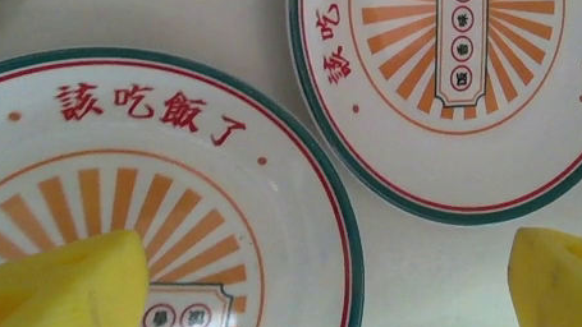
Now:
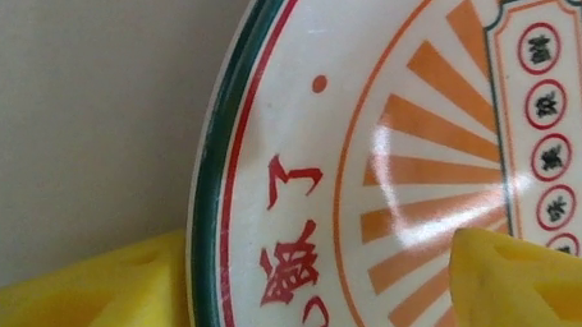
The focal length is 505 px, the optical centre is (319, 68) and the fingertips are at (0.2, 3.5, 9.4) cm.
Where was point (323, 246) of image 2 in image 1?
out of view
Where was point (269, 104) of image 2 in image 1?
out of view
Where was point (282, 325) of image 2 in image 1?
[320, 4]
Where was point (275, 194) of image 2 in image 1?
out of view
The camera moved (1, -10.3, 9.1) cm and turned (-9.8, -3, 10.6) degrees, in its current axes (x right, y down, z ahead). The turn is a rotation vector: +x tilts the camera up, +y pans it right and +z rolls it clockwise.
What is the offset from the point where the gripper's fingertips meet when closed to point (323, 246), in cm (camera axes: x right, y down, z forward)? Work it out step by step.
Match in image 1: out of view, so can't triangulate
Depth by eye ~ 9.6 cm
Right of the camera = (x - centre x) * depth / focal length = (323 - 319) * 9.6 / 505 = 0.1 cm
Down from the camera = (y - centre y) * depth / focal length = (246 - 68) * 9.6 / 505 = 3.4 cm
From the fingertips = (right, down, depth) - fingertips = (0.1, 3.4, 9.6) - (0.2, 3.5, 9.4) = (-0.1, -0.1, 0.2) cm
If I closed now, would that point be between the fingertips? yes
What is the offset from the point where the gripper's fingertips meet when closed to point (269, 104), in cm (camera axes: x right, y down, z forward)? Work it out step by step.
Match in image 1: out of view, so can't triangulate
Depth by eye ~ 8.2 cm
Right of the camera = (x - centre x) * depth / focal length = (269 - 319) * 8.2 / 505 = -0.8 cm
Down from the camera = (y - centre y) * depth / focal length = (104 - 68) * 8.2 / 505 = 0.6 cm
From the fingertips = (right, down, depth) - fingertips = (-0.8, 0.6, 8.2) - (0.2, 3.5, 9.4) = (-1.0, -2.9, -1.2) cm
If I closed now, would that point be between the fingertips? no
